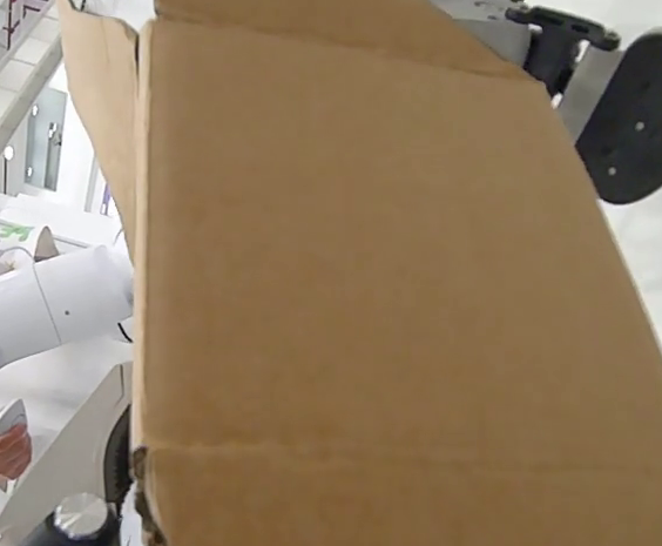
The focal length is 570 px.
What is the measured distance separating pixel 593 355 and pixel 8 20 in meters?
7.890

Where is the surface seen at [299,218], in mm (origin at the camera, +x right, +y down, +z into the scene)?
(-5, -7, 77)

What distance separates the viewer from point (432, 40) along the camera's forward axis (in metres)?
0.108

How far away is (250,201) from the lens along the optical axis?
0.077 m

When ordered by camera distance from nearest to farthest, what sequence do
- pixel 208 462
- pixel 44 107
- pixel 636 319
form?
pixel 208 462 → pixel 636 319 → pixel 44 107

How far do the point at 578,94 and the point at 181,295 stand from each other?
0.721 ft

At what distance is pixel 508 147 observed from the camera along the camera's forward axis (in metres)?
0.097

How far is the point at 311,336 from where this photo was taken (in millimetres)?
67

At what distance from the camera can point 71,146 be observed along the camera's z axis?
19.419 feet

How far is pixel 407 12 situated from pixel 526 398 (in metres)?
0.073

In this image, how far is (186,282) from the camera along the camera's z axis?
0.067 meters

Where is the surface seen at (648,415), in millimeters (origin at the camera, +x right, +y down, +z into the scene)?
(37, 17, 73)

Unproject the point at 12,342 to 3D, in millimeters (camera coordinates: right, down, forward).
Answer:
(-324, 65, 513)

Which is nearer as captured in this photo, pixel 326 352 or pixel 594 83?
pixel 326 352

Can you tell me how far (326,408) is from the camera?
62mm

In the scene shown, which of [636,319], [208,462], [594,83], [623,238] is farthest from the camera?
[623,238]

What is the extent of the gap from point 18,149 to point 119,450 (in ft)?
22.330

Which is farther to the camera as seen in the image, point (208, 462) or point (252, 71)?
point (252, 71)

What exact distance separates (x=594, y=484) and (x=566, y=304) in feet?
0.076

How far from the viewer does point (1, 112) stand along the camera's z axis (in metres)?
5.769

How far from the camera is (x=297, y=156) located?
3.29 inches

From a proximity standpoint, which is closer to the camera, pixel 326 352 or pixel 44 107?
pixel 326 352
